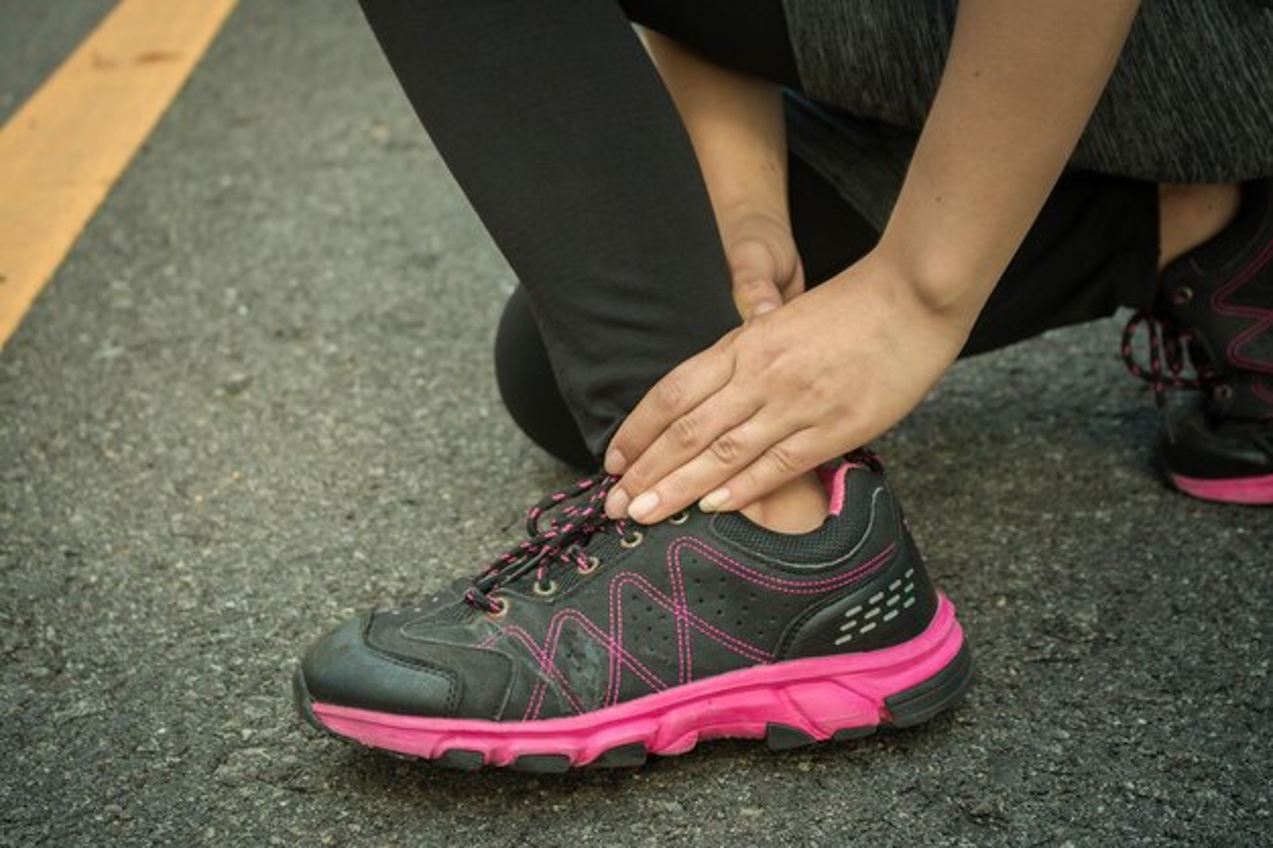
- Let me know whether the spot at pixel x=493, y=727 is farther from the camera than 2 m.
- Nope
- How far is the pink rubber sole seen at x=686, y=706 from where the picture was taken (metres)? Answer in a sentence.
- It's roughly 0.941 m from the lens.
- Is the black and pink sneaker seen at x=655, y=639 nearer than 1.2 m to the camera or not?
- Yep
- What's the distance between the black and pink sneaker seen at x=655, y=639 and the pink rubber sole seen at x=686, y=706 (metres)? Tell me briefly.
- About 0.029 m apart.
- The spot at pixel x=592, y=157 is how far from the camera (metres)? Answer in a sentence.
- It's about 0.941 m away.
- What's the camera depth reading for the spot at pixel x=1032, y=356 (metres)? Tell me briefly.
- Depth: 1.281 m.
